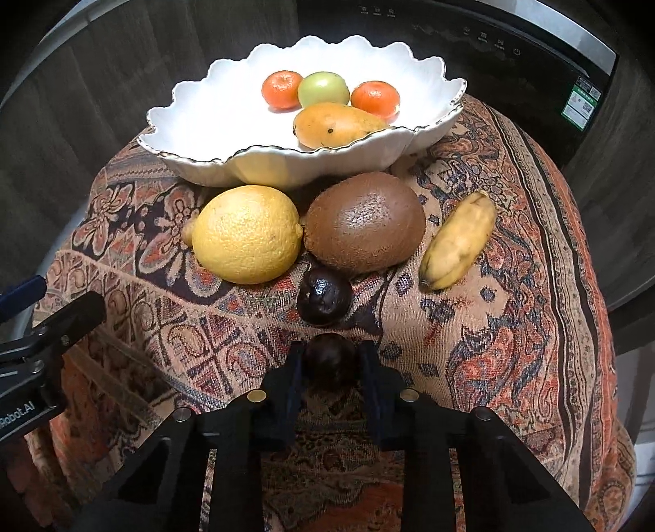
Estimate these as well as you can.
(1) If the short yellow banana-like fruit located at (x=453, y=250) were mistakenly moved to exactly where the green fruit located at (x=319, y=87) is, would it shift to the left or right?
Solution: left
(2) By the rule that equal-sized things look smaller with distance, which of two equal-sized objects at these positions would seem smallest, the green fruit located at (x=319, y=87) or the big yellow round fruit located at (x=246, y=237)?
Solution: the green fruit
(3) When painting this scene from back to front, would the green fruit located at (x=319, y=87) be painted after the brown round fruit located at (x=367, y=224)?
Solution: no
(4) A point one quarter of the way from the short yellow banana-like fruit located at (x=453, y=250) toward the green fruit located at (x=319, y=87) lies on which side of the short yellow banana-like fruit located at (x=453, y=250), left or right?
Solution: left
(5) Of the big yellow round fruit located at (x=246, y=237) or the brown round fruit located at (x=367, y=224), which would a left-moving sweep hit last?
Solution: the big yellow round fruit
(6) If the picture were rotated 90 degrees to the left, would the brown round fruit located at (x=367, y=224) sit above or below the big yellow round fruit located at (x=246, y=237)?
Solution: above
